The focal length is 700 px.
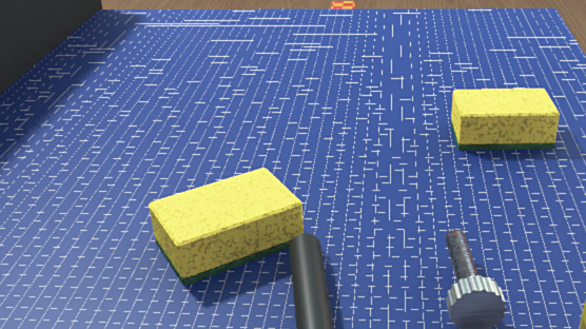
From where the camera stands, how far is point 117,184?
0.67 meters

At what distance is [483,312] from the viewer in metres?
0.46

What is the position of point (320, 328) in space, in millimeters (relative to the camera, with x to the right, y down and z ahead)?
(18, 105, 444)

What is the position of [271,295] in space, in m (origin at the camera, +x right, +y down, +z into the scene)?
(-0.016, 0.097, 0.513)

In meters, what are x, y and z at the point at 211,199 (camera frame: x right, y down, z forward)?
(-0.065, 0.028, 0.560)

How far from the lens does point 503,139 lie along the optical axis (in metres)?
0.68

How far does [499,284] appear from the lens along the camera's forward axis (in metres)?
0.51

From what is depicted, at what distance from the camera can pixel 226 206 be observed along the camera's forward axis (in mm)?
550

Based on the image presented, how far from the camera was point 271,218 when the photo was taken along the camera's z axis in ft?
1.77

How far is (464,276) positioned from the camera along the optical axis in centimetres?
48.0

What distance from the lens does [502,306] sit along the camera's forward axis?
45.4cm

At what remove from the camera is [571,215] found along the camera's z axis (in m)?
0.58
